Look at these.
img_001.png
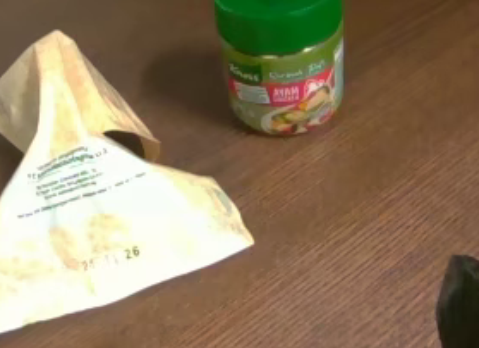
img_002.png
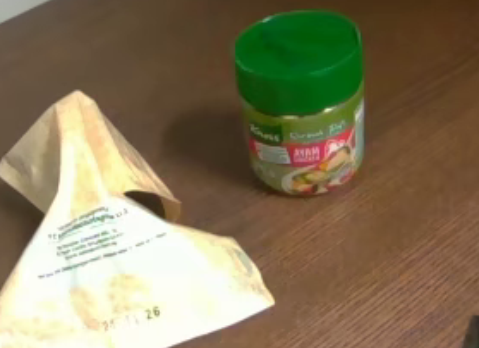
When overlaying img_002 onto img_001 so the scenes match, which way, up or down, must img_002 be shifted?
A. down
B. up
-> B
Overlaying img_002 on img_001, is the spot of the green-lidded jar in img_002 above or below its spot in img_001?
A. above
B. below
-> B
